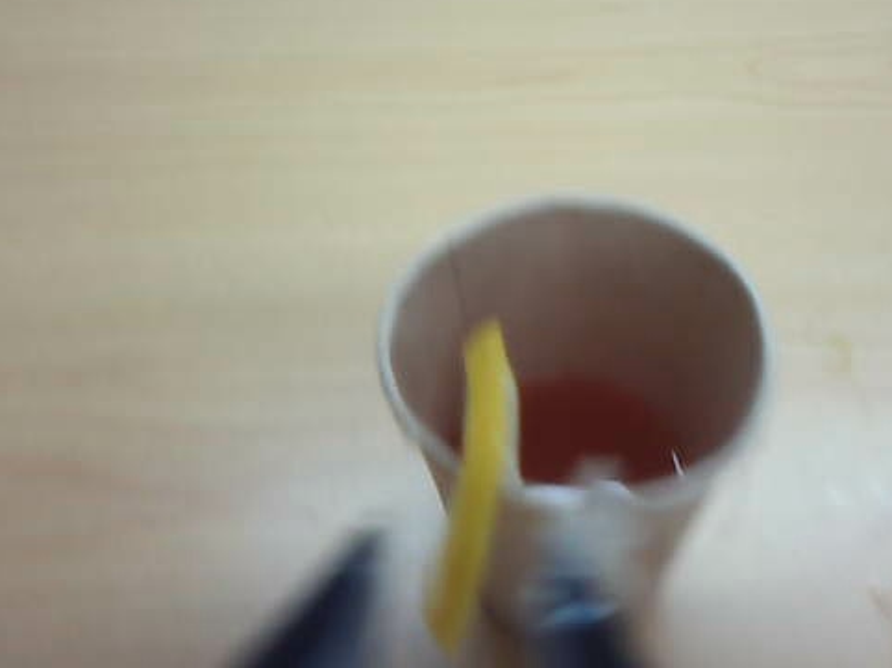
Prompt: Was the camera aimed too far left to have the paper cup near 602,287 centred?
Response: yes

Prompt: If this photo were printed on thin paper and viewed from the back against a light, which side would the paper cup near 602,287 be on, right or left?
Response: left

